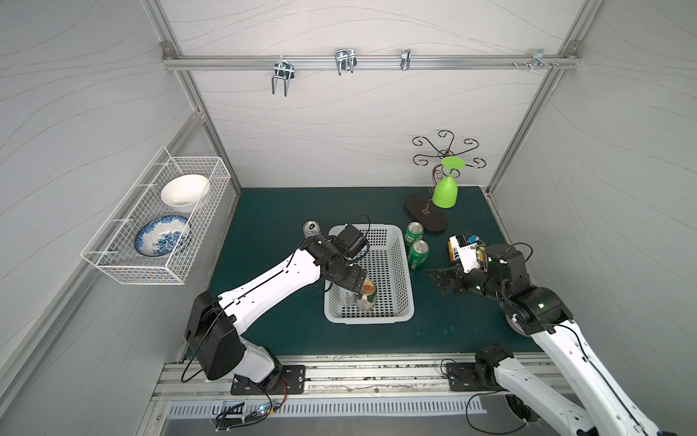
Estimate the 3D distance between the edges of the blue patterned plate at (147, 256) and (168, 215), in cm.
10.4
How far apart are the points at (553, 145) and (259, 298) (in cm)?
102.9
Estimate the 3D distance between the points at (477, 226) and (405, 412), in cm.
73.2
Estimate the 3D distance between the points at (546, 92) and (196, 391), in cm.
143.0
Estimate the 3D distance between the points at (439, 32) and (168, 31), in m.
0.789
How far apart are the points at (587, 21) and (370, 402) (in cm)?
122.7
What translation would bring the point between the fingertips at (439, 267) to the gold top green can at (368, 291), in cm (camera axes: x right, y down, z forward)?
-19.0, 9.0, 7.9
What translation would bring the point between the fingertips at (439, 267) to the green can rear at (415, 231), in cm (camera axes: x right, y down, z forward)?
-1.4, -8.3, 23.3
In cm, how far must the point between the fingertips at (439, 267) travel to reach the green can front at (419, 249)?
18.3
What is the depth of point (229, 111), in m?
0.977
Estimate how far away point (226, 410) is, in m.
0.728
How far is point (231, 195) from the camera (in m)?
1.235
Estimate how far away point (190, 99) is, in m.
0.905
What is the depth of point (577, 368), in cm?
43.2
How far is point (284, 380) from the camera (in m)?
0.743
